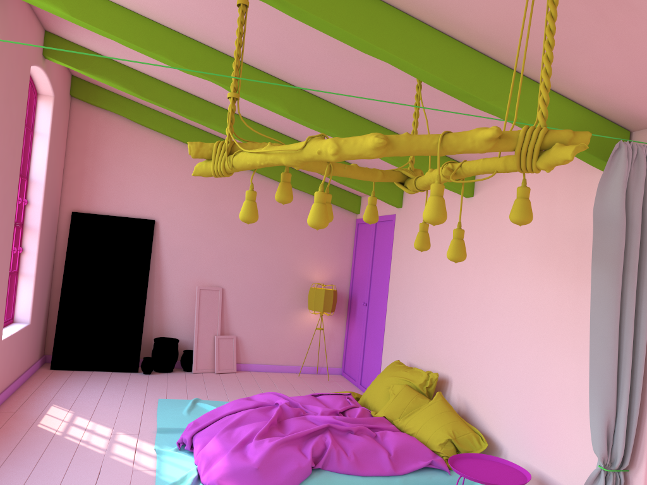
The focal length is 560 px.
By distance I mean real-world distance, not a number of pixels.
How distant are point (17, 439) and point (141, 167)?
14.5 feet

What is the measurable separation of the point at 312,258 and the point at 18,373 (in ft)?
14.4

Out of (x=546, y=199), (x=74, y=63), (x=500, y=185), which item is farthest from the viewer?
(x=74, y=63)

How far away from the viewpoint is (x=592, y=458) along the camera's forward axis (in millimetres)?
3804

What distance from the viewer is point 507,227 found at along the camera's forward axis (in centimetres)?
505

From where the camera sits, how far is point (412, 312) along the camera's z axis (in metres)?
6.81

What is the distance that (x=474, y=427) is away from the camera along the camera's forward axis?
501 centimetres

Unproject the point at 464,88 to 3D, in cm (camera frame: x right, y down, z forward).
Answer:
(86, -98, 341)

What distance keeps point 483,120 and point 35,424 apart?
5012 mm

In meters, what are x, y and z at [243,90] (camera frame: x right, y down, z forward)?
(-0.72, -1.43, 5.05)

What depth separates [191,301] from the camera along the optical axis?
856 cm

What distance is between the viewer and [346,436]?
4.75 meters

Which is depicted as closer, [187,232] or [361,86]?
[361,86]

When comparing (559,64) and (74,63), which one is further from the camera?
(74,63)

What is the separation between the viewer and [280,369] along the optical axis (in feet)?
29.2

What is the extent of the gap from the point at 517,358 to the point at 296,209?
4.98 meters

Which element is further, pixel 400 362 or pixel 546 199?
pixel 400 362

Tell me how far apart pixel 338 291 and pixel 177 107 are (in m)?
3.97

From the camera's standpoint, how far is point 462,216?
5.84m

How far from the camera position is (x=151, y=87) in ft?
21.6

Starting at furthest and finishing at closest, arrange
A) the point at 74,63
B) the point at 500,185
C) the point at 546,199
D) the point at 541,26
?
1. the point at 74,63
2. the point at 500,185
3. the point at 546,199
4. the point at 541,26

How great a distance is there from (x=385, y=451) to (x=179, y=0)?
3.94 metres

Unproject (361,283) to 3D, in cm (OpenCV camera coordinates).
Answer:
(60, 53, 874)
